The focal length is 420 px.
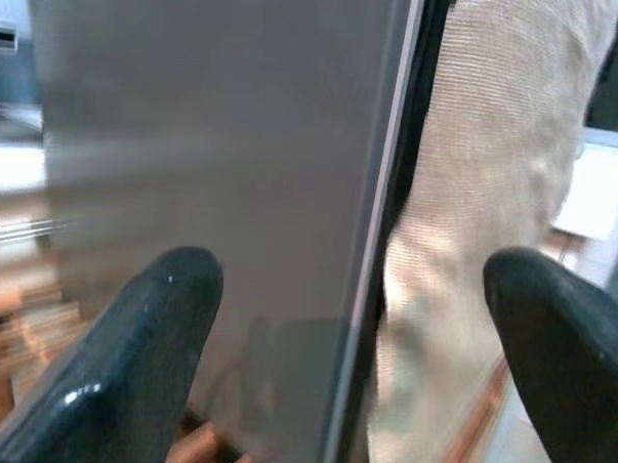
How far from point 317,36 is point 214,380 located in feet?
0.885

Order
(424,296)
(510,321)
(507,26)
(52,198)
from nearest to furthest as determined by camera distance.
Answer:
(510,321) < (507,26) < (424,296) < (52,198)

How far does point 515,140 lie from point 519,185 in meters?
0.032

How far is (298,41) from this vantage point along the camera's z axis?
0.666ft

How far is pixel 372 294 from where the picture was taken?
0.213 meters

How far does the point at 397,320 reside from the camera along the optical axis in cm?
20.5

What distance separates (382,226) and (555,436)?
0.434 ft

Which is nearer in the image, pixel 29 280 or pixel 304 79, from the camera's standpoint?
pixel 304 79

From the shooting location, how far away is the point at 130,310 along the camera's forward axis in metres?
0.067

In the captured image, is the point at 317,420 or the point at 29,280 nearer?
the point at 317,420

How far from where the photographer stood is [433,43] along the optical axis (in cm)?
16.6

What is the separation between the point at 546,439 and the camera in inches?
2.97

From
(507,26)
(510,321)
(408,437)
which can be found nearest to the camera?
(510,321)

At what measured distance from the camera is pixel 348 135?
19.9cm

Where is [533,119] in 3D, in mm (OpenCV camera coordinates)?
(105, -52, 192)

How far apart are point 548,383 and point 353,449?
0.203 m

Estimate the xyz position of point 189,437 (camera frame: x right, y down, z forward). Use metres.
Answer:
(-0.098, 0.169, 0.342)

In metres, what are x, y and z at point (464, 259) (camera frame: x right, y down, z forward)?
(0.074, 0.014, 0.197)

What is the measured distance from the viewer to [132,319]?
66 mm

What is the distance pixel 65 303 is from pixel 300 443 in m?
0.358

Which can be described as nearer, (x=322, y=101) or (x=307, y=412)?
(x=322, y=101)

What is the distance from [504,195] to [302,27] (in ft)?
0.415

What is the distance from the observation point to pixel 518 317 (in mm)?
84
